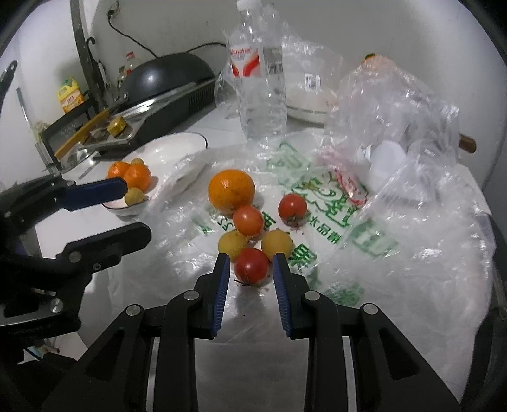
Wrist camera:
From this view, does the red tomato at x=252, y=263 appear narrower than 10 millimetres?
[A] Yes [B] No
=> [B] No
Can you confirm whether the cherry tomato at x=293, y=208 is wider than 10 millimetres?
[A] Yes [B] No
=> [A] Yes
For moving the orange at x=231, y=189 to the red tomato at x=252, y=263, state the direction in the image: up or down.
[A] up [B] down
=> [B] down
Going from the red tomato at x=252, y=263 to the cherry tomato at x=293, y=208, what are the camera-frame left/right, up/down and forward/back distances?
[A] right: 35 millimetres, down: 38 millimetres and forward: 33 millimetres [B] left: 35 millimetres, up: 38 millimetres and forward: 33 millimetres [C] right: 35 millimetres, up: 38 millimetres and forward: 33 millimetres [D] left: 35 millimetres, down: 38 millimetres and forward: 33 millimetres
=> [C] right: 35 millimetres, up: 38 millimetres and forward: 33 millimetres
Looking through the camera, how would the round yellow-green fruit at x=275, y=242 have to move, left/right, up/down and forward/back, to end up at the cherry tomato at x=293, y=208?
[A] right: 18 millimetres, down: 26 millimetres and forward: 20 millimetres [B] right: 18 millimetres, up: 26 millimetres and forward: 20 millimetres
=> [B] right: 18 millimetres, up: 26 millimetres and forward: 20 millimetres
